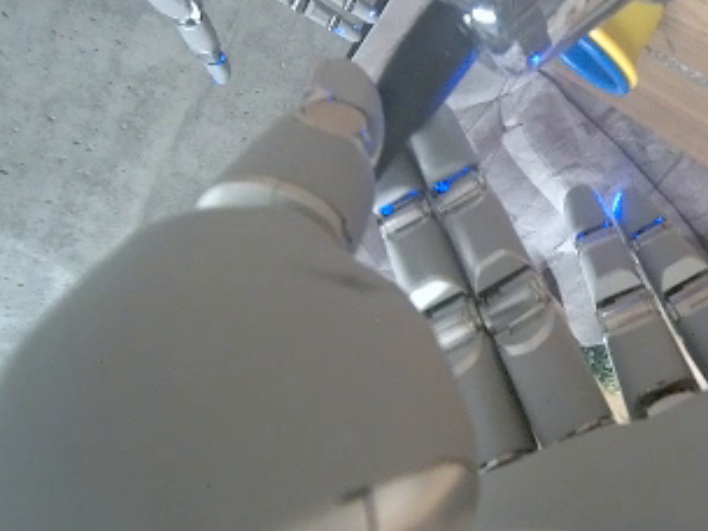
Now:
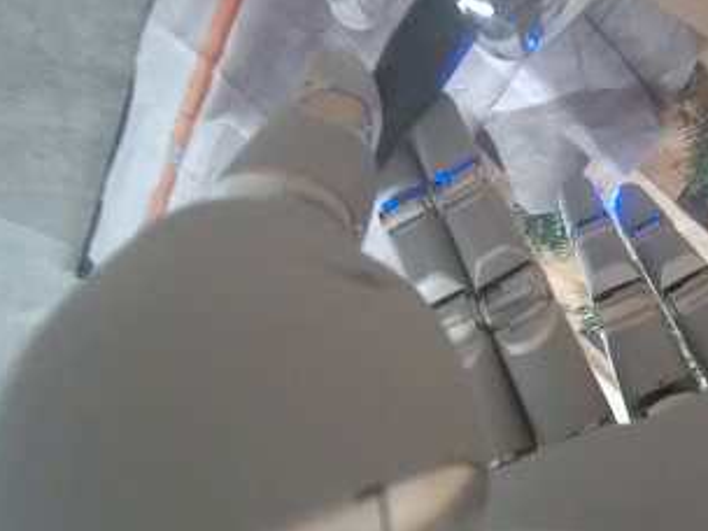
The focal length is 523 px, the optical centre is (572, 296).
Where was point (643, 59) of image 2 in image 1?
[698, 214]
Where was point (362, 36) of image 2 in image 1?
hidden
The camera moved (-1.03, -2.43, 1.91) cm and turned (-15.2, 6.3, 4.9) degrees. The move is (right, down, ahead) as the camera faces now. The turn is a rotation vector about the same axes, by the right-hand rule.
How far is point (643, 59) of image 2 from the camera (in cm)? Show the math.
Same point in image 1: (698, 214)
Lens distortion: small, but non-square pixels can throw off triangulation
Depth by eye: about 59.0 cm
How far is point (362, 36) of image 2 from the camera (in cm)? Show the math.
Same point in image 1: hidden, so can't triangulate
Depth by eye: about 69.6 cm
